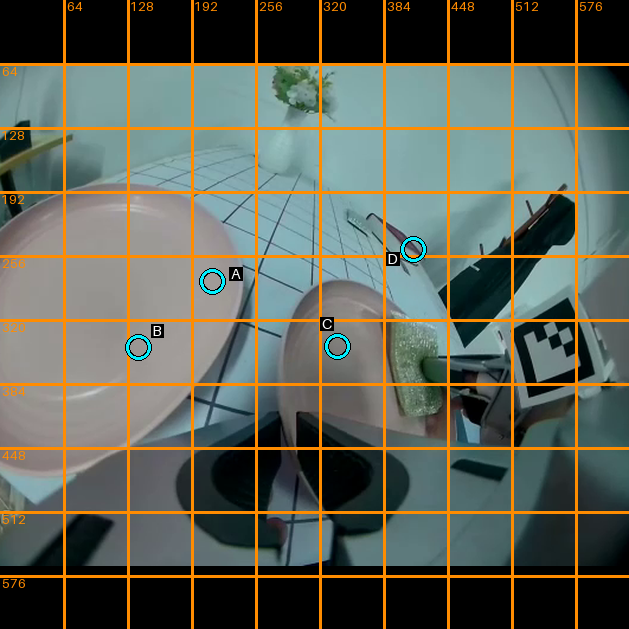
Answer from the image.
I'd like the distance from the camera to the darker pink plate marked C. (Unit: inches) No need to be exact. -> The darker pink plate marked C sits about 7 inches away.
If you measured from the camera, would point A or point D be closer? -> Should be point A.
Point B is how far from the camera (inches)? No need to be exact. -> Estimated at 3 inches.
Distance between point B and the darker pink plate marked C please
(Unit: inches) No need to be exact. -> Close to 7 inches.
